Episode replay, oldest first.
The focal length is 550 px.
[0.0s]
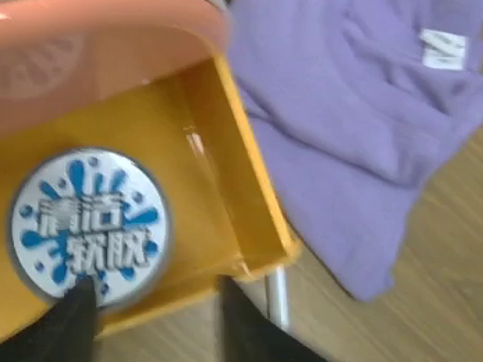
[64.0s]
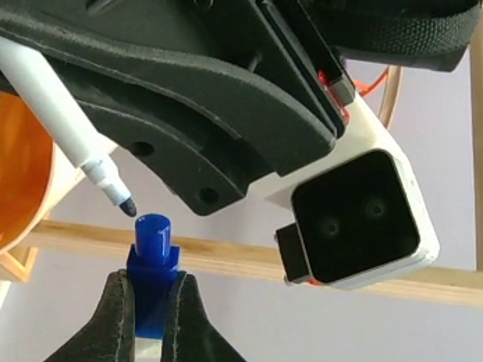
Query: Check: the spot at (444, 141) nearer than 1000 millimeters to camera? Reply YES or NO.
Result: YES
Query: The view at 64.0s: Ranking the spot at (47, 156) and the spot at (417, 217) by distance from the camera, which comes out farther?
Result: The spot at (47, 156)
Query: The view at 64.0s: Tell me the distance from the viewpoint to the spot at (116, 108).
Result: Roughly 150 millimeters
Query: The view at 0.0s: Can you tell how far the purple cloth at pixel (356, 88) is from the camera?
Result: Roughly 381 millimeters
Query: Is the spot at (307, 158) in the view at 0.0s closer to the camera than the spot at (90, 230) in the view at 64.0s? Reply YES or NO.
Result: YES
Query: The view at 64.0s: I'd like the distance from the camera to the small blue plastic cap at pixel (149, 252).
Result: Roughly 132 millimeters
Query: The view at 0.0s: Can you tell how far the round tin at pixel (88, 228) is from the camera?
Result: Roughly 200 millimeters
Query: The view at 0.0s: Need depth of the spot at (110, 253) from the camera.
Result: Roughly 200 millimeters
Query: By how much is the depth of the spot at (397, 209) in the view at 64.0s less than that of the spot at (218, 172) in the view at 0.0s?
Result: 77 millimeters
